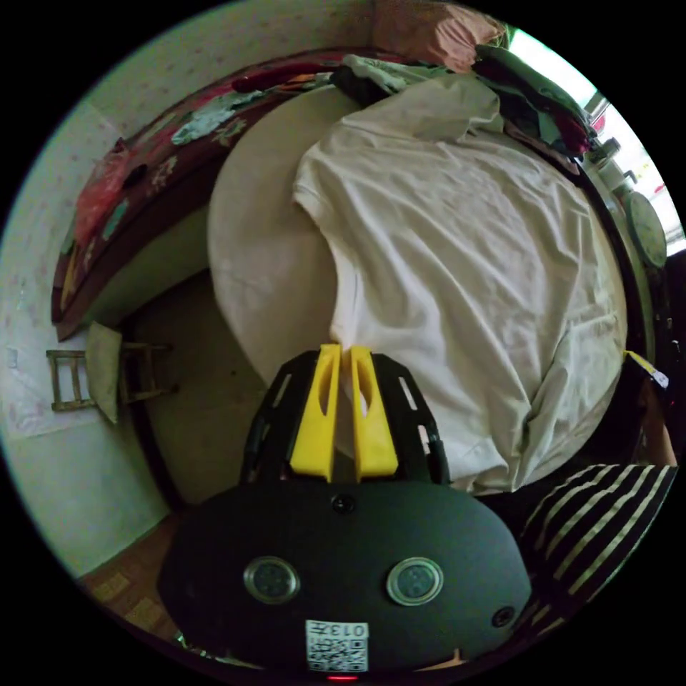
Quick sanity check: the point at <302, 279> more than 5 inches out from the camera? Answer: yes
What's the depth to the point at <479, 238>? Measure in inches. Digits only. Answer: 8.6
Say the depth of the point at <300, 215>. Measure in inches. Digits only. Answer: 9.0
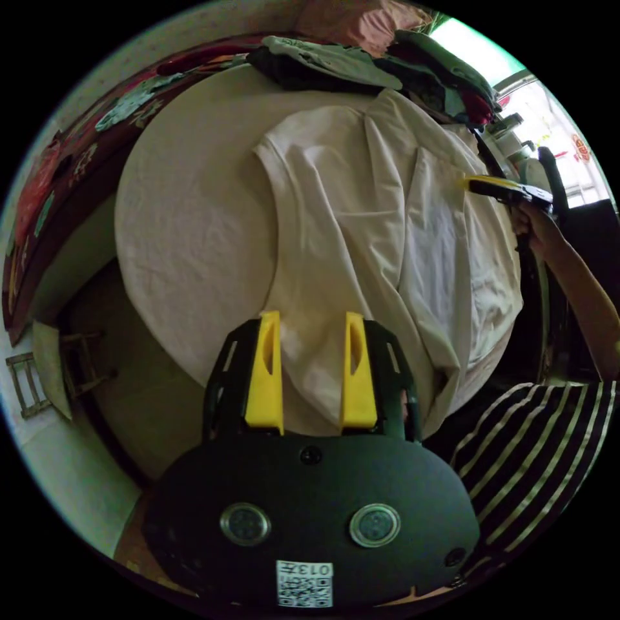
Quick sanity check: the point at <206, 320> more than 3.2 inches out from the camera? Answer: yes
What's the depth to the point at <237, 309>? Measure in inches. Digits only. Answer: 6.9
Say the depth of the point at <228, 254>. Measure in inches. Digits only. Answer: 6.8
